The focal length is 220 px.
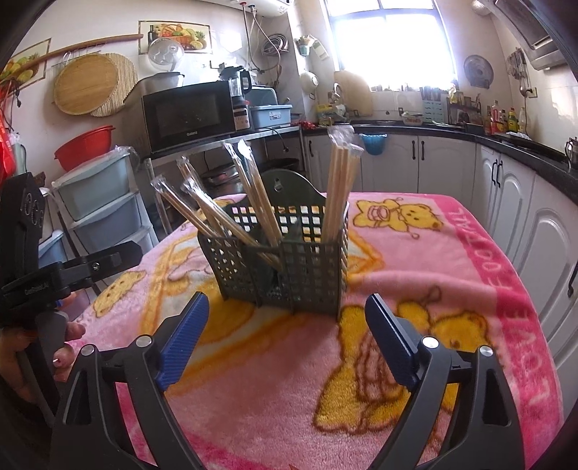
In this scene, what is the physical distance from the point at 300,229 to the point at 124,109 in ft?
3.81

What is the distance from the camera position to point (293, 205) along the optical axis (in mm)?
280

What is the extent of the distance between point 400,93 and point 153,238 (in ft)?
6.82

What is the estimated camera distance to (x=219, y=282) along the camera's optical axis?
0.983 feet

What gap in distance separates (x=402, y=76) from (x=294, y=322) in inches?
84.35

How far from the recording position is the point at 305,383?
0.600ft

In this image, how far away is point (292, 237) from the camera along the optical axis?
0.26m

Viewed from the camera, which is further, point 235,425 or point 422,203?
point 422,203

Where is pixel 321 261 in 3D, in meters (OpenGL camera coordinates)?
(0.035, -0.024, -0.221)

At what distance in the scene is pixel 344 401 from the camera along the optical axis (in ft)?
0.52

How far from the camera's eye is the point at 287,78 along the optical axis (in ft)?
5.19

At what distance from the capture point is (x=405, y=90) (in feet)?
4.58

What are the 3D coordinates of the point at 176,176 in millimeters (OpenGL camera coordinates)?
(-653, 360, -1164)

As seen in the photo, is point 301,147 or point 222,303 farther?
point 301,147

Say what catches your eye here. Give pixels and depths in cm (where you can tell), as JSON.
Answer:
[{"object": "black countertop", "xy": [513, 143]}, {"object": "black microwave oven", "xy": [192, 114], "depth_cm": 75.8}, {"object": "bright window", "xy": [394, 40]}]

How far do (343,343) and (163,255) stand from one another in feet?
1.45

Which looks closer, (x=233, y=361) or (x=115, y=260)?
(x=115, y=260)

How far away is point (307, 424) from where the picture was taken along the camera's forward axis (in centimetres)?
14.3
